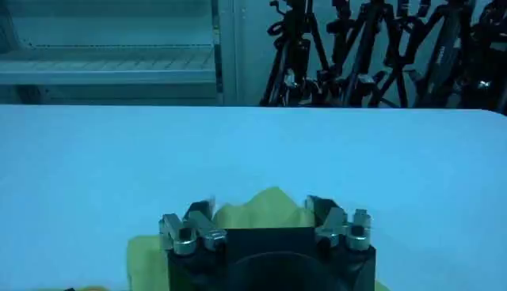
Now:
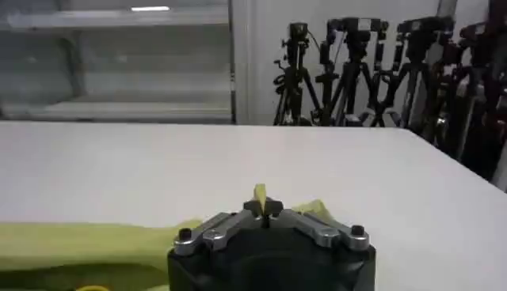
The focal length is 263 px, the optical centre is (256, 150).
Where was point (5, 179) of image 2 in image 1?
out of view
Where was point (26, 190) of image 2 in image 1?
out of view
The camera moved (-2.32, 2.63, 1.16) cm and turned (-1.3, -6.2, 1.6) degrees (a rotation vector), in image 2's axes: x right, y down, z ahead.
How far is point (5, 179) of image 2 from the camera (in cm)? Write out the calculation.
Same point in image 1: out of view, so can't triangulate
Depth by eye ≈ 39.7 cm
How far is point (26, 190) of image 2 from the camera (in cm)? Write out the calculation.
Same point in image 1: out of view, so can't triangulate
Depth by eye ≈ 36.5 cm
